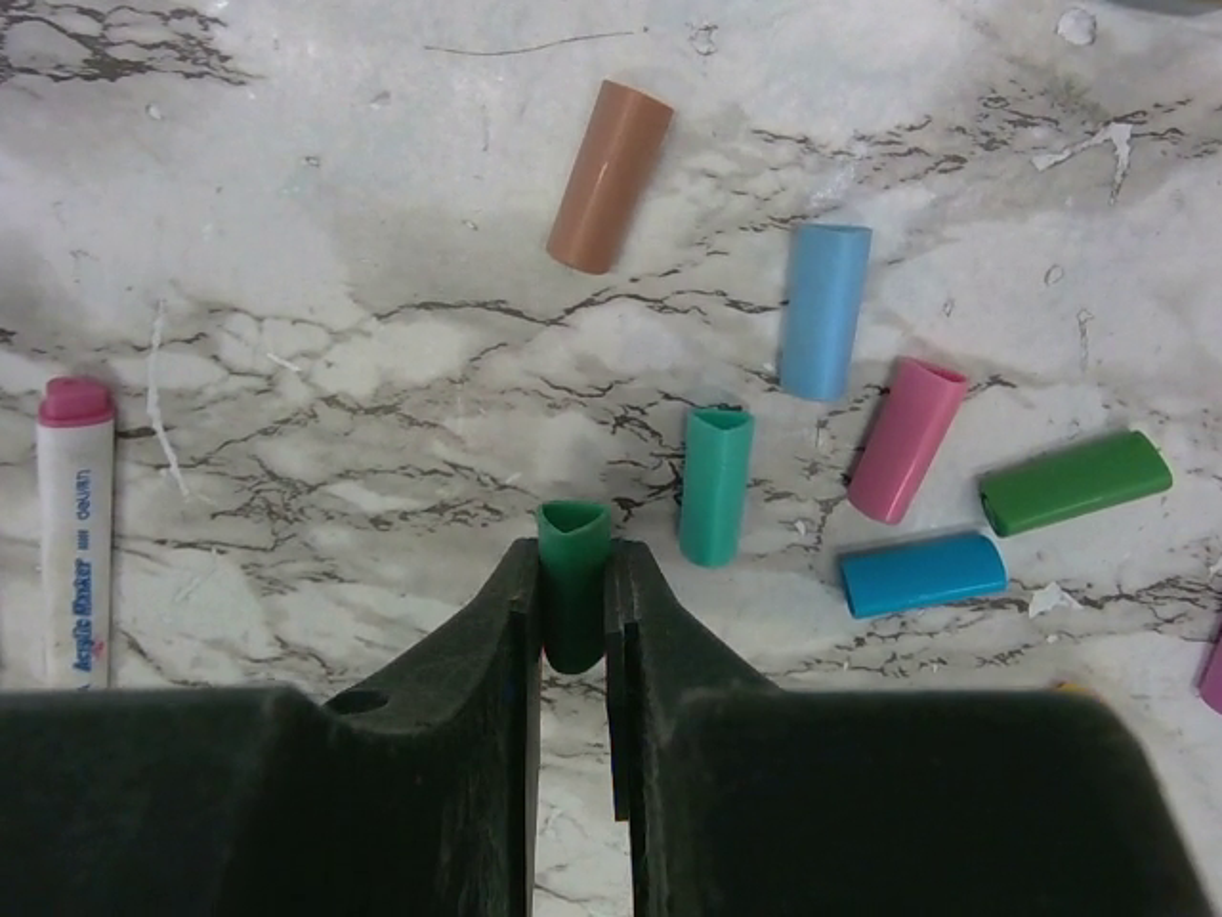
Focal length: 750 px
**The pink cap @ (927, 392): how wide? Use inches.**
Best guess: 0.4 in.

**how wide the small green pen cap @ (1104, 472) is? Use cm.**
roughly 1.3 cm

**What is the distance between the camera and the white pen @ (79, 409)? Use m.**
Roughly 0.151 m.

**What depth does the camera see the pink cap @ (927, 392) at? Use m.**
0.137 m from the camera.

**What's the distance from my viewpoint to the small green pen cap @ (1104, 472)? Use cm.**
Approximately 14.0 cm.

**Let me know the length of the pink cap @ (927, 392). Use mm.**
31 mm or so.

